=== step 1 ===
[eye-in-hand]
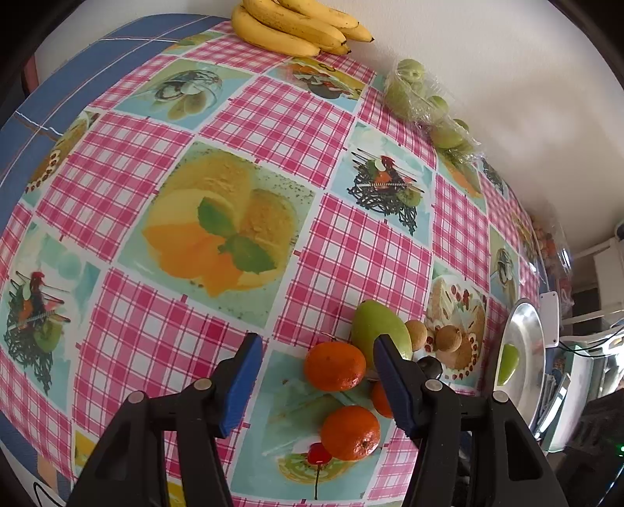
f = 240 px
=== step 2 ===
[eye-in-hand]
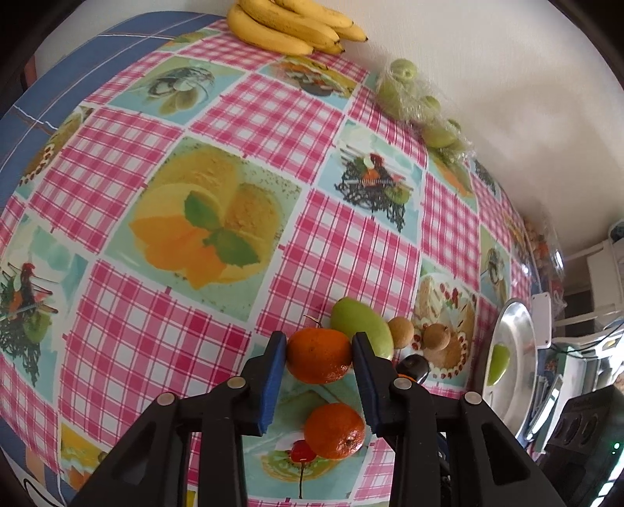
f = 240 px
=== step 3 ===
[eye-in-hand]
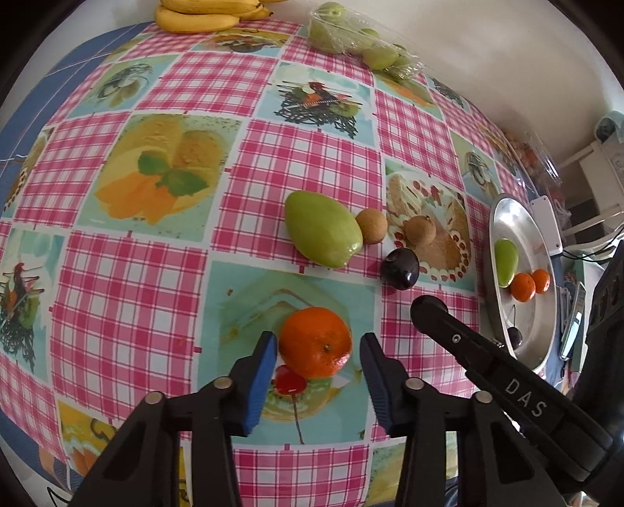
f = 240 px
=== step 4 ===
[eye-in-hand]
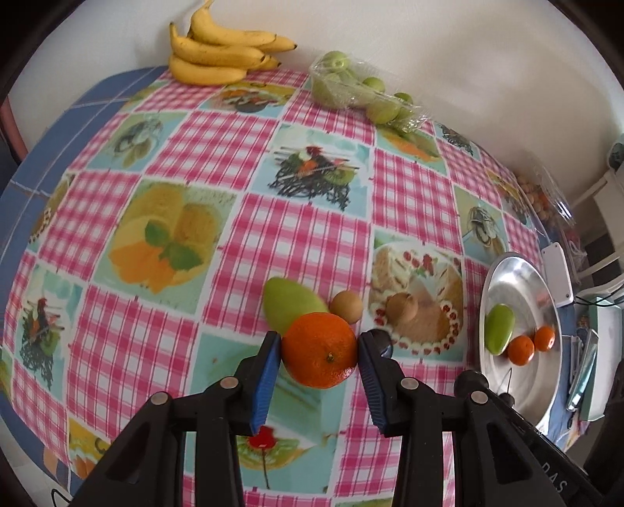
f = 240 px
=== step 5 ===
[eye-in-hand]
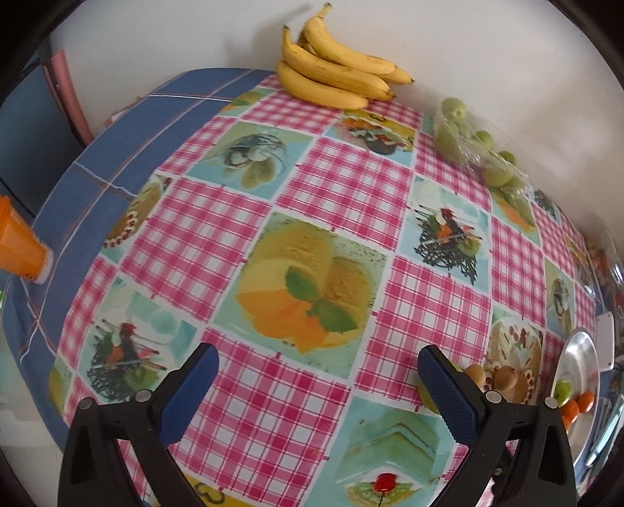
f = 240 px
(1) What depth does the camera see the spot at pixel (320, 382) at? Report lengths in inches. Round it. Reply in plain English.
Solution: The depth at the spot at pixel (320, 382) is 7 in.
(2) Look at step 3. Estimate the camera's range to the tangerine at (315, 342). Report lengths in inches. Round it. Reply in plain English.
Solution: The tangerine at (315, 342) has a depth from the camera of 5 in.
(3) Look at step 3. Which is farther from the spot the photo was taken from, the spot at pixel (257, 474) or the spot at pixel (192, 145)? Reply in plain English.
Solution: Checking the spot at pixel (257, 474) against the spot at pixel (192, 145), the farther from the camera turns out to be the spot at pixel (192, 145).
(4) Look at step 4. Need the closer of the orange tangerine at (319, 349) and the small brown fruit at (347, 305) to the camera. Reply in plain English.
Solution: From the camera's viewpoint, the closer of the orange tangerine at (319, 349) and the small brown fruit at (347, 305) is the orange tangerine.
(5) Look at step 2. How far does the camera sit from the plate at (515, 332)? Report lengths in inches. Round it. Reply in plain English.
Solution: From where the picture was taken, the plate at (515, 332) is about 11 in away.
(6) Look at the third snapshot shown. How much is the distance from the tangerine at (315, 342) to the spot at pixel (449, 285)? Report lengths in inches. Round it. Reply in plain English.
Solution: A straight line from the tangerine at (315, 342) to the spot at pixel (449, 285) would be 6 in long.
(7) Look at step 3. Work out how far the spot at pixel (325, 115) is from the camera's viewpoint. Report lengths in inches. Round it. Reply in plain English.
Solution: Seen from the camera, the spot at pixel (325, 115) lies at a depth of 8 in.
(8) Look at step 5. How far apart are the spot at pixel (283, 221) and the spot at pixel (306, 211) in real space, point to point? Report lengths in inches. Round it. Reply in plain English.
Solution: A string stretched from the spot at pixel (283, 221) to the spot at pixel (306, 211) would measure 1 in.
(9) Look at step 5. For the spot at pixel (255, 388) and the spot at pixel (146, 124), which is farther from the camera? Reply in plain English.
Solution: Of the spot at pixel (255, 388) and the spot at pixel (146, 124), the camera is farther from the spot at pixel (146, 124).
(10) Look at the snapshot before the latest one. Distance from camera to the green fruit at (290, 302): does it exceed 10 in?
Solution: no
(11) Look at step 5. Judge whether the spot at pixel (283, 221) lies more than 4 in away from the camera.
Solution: yes
